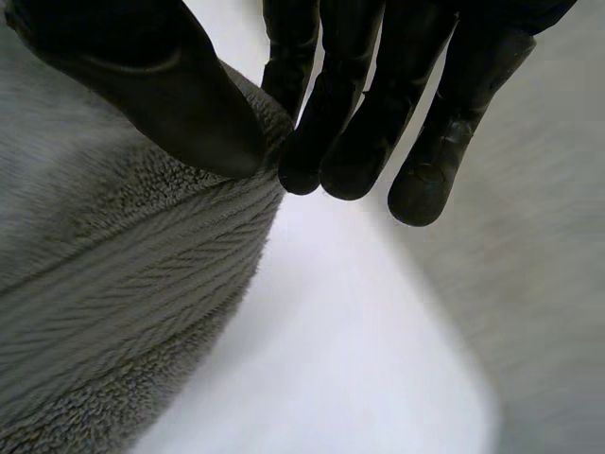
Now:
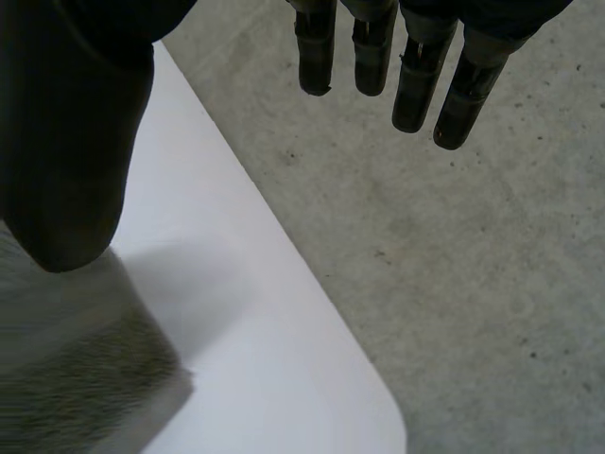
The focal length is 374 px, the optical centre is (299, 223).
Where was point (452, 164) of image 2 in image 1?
[548, 170]
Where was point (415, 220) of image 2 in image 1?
[504, 226]
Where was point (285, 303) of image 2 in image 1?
[368, 299]
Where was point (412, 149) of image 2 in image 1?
[504, 155]
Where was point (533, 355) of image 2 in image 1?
out of view
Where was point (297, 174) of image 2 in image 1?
[386, 177]
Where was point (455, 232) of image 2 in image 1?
[548, 239]
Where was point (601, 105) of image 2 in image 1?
out of view
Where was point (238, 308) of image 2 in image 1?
[324, 305]
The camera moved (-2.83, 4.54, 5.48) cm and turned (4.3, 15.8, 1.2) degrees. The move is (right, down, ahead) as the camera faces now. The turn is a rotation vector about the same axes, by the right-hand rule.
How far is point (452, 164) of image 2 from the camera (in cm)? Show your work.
Same point in image 1: (548, 170)
Lens distortion: small
Corrected for the turn = (548, 170) rotated by (-4.3, -15.8, -1.2) degrees = (418, 200)
Disparity in y = 200 - 164 = 36 px
Pixels from centre = 200 - 223 = -23 px
Depth = (focal length * move down - pixels from centre * move ahead) / disparity = (374 * 4.54 - (-23) * 5.48) / 36 = (1697.96 - (-126.04)) / 36 = 1824 / 36 = 50.7 cm
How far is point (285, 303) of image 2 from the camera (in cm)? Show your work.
Same point in image 1: (368, 299)
Lens distortion: small
Corrected for the turn = (368, 299) rotated by (-4.3, -15.8, -1.2) degrees = (266, 327)
Disparity in y = 327 - 303 = 24 px
Pixels from centre = 327 - 223 = 104 px
Depth = (focal length * move down - pixels from centre * move ahead) / disparity = (374 * 4.54 - 104 * 5.48) / 24 = (1697.96 - 569.92) / 24 = 1128.04 / 24 = 47.0 cm
